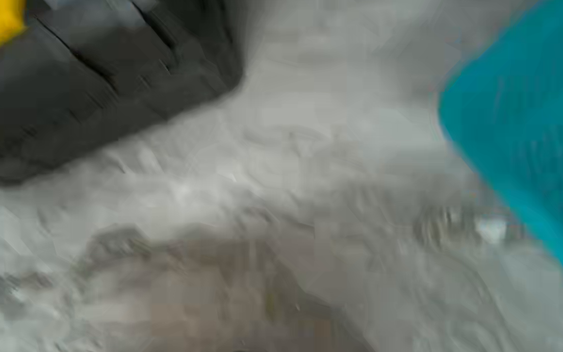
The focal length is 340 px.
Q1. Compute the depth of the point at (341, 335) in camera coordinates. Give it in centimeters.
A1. 31.5 centimeters

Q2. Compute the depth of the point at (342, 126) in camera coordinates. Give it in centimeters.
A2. 36.2 centimeters

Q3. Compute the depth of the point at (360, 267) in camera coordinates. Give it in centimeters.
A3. 32.5 centimeters

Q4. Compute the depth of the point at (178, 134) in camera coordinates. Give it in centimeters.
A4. 41.3 centimeters

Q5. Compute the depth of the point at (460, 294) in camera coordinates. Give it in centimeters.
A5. 30.2 centimeters

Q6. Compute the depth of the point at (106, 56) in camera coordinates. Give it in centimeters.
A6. 28.0 centimeters

